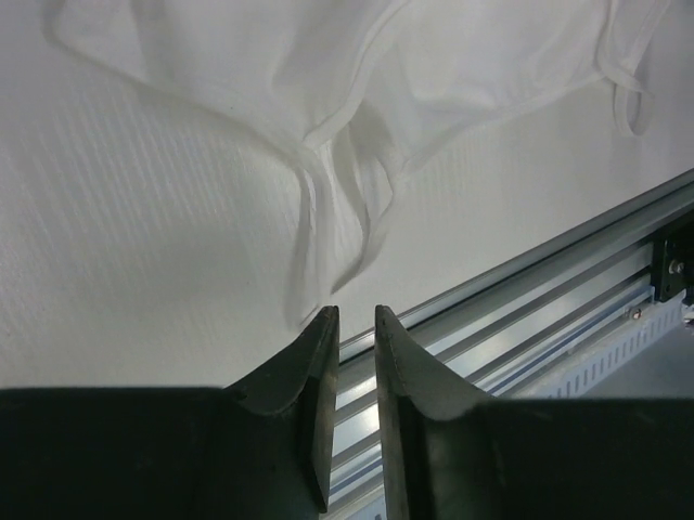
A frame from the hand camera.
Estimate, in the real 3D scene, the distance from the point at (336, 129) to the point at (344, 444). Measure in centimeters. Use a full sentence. The direct distance between the point at (336, 129) and the point at (344, 444) works out to 17.6 centimeters.
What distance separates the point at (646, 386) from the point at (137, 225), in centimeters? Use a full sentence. The straight-line distance between the point at (646, 386) and the point at (137, 225) is 48.0 centimeters.
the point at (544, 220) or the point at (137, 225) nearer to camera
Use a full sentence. In this photo, of the point at (544, 220) and the point at (137, 225), the one closer to the camera is the point at (137, 225).
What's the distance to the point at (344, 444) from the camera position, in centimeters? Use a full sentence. The point at (344, 444) is at a depth of 24.6 centimeters.
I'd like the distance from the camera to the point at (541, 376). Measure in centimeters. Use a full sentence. The point at (541, 376) appears at a camera distance of 32.4 centimeters.
